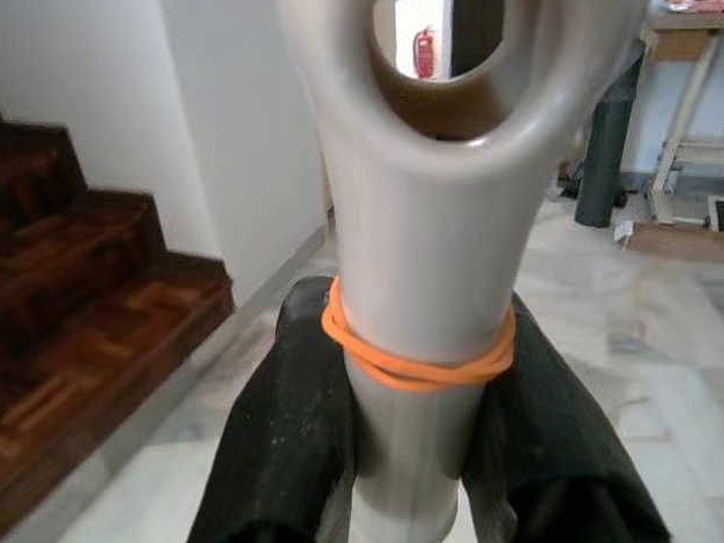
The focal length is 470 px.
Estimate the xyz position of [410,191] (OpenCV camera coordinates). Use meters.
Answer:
(0.007, -0.011, 0.067)

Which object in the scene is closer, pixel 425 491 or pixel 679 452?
pixel 425 491

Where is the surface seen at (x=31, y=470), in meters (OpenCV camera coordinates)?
(-0.550, 0.332, 0.793)

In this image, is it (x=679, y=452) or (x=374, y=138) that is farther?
(x=679, y=452)

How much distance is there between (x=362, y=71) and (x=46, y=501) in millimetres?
1019

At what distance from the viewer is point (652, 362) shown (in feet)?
3.597

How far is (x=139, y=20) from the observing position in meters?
0.887

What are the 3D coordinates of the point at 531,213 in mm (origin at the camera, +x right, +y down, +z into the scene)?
(27, -9, 76)

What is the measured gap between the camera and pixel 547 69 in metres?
0.063

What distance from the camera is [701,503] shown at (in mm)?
827

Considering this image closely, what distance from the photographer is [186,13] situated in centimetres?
92.8

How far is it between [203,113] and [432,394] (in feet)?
3.524

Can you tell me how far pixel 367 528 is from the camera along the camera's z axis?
8.6 cm

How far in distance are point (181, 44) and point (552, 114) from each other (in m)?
1.040

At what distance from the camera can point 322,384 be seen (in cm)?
6.4

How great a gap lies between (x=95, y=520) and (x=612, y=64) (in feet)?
3.463

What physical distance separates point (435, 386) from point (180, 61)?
1043mm

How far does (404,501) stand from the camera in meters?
0.079

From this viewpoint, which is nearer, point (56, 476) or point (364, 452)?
point (364, 452)

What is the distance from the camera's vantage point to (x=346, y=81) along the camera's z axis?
6.2 cm
